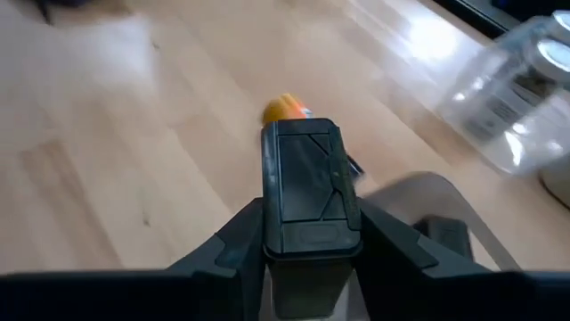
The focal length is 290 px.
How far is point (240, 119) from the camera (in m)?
0.328
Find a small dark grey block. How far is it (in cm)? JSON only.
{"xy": [304, 178], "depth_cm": 9.4}
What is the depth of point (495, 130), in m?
0.327
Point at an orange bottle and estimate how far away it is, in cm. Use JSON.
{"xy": [285, 109], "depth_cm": 28.5}
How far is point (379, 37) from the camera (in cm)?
44.2
